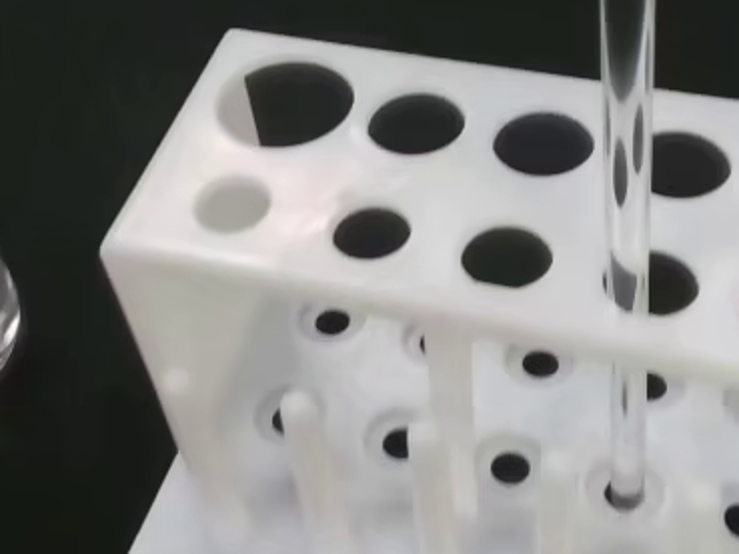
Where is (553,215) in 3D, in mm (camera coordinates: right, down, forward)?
(37, -12, 244)

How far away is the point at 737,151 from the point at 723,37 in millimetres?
167

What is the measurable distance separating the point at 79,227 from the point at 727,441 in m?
0.200

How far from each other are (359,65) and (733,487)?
136mm

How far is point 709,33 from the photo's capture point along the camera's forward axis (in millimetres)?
403

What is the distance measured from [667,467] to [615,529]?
0.022 meters

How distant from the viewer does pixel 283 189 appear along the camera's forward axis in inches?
10.10

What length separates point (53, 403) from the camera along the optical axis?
33.7 cm

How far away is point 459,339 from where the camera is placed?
24.0cm

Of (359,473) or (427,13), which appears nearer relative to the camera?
(359,473)

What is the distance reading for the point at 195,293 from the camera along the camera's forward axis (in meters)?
0.265

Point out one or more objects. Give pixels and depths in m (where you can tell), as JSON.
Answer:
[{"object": "thin glass rod", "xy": [631, 65]}, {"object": "white test tube rack", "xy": [177, 317], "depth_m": 0.266}]

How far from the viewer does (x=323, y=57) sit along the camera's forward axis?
282 mm

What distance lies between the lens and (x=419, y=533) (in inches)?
10.46

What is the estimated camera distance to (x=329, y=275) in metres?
0.240

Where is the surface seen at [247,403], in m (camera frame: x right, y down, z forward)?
(-0.032, 0.033, 0.323)

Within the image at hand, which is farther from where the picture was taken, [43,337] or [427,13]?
[427,13]
